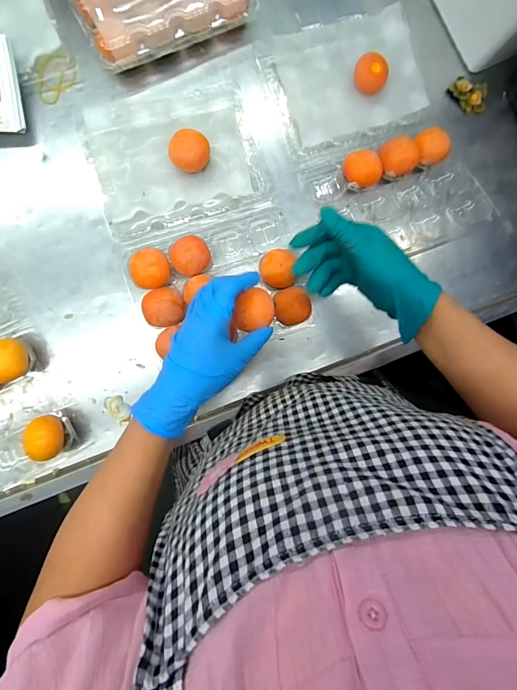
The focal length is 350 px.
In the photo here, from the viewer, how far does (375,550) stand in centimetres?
19.5

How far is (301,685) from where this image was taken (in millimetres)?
164

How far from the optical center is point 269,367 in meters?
0.50

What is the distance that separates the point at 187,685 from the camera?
0.596 ft

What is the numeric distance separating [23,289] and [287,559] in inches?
18.05

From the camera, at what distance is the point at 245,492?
23.4cm

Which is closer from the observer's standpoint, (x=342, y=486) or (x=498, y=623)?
(x=498, y=623)

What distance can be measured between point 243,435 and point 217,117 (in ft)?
1.37

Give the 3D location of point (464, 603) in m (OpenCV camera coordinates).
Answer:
(0.097, 0.119, 0.169)

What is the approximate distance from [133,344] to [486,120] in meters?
0.64

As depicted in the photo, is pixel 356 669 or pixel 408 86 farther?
pixel 408 86

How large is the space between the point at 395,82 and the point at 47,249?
21.09 inches

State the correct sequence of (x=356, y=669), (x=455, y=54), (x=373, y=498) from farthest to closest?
(x=455, y=54) > (x=373, y=498) > (x=356, y=669)

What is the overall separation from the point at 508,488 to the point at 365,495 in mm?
83

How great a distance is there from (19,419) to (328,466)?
0.42 m

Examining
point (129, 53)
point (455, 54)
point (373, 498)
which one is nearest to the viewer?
point (373, 498)

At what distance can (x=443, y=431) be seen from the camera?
0.24m

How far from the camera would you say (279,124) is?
463 millimetres

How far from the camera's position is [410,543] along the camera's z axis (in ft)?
0.64

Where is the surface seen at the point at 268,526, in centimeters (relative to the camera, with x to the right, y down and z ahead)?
(0.7, 10.4, 21.4)

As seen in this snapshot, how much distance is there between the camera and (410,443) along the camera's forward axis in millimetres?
235

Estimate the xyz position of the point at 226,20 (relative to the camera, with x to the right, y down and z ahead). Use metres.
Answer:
(-0.042, -0.436, 0.426)

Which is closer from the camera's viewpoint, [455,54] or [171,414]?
[171,414]
